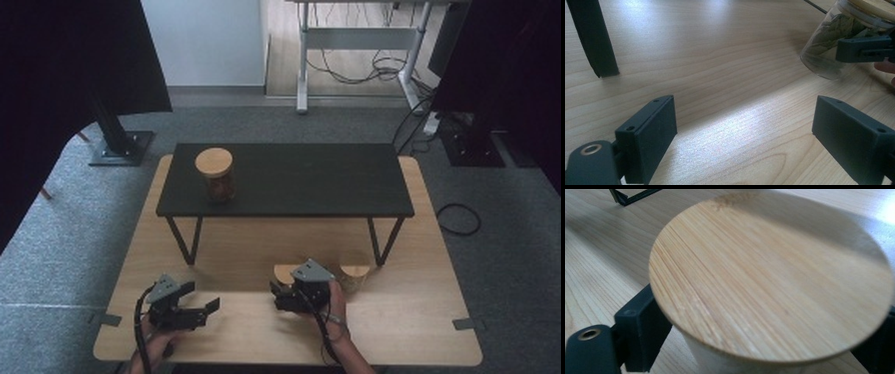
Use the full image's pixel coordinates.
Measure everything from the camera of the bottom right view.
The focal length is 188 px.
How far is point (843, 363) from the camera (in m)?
0.114
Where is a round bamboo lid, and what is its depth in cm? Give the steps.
Position in the image: (770, 276)
Opposite edges: (649, 271), (892, 285)
Span in pixels = √((892 − 649)² + (285 − 271)²) = 243 px
Physical span ≈ 5.8 cm
Depth = focal length × physical span / span in pixels = 188 × 5.8 / 243 = 4.5 cm
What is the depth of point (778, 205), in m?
0.068
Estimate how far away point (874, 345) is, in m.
0.061
